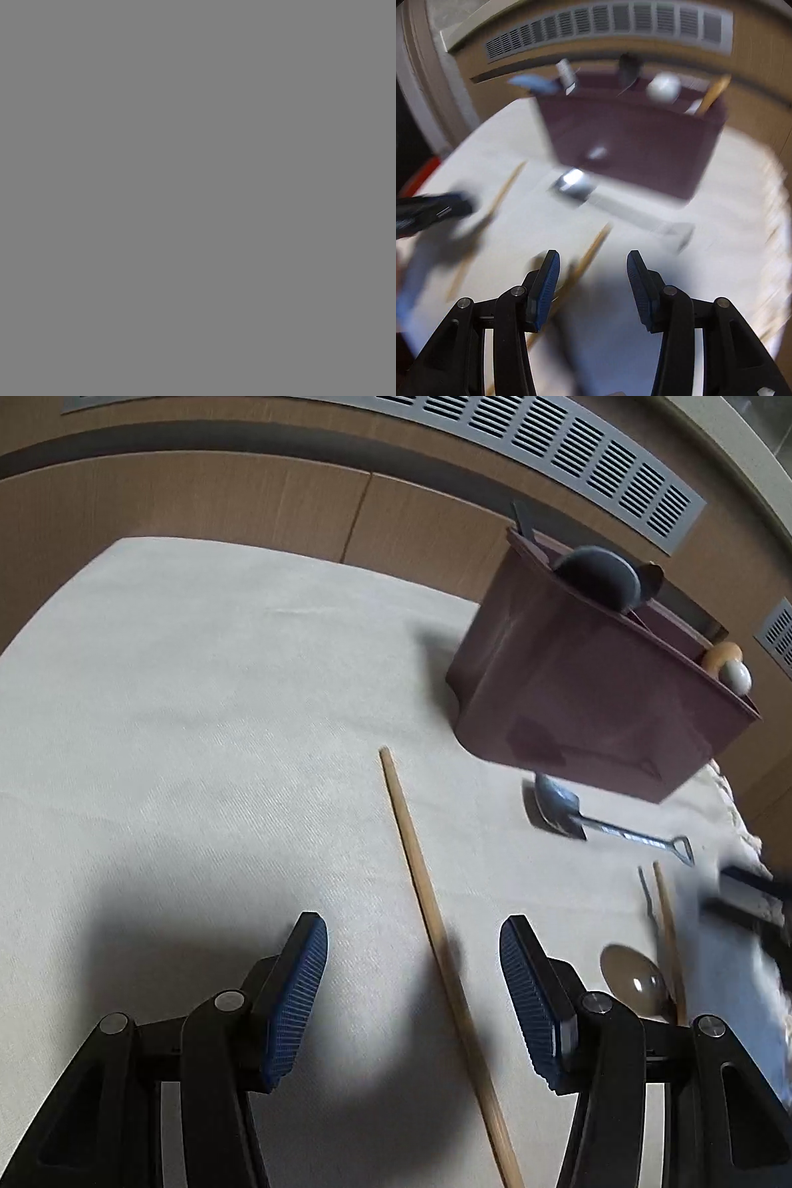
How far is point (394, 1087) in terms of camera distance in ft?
0.357

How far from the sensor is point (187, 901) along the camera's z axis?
0.125 meters

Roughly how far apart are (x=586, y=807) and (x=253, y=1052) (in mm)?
217

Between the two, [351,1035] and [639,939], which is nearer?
[351,1035]

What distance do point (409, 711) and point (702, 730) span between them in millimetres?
178

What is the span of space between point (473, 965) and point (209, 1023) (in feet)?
0.345

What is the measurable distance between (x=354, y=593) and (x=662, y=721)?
0.763 feet

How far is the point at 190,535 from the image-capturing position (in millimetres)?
276

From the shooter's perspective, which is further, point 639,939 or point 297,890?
point 639,939

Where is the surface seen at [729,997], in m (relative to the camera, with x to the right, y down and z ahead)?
(0.213, 0.129, 0.171)

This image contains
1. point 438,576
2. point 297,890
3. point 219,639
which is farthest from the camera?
point 438,576

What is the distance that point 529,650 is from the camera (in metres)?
0.165

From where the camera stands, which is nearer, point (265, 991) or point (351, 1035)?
point (265, 991)

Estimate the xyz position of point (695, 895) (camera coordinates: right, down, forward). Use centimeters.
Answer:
(20.0, 6.6, 21.4)

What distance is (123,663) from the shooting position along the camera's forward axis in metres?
0.176

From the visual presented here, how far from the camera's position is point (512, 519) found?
0.292 meters

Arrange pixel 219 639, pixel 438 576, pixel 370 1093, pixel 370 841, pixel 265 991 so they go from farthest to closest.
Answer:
pixel 438 576
pixel 219 639
pixel 370 841
pixel 370 1093
pixel 265 991

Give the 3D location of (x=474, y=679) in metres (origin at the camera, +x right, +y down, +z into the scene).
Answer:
(0.043, -0.062, 0.217)

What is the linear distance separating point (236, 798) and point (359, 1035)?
0.329ft

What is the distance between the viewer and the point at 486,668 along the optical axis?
0.192 m

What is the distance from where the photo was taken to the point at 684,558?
0.954ft

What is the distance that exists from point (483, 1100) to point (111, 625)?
0.302 metres

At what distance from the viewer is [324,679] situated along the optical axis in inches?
8.44
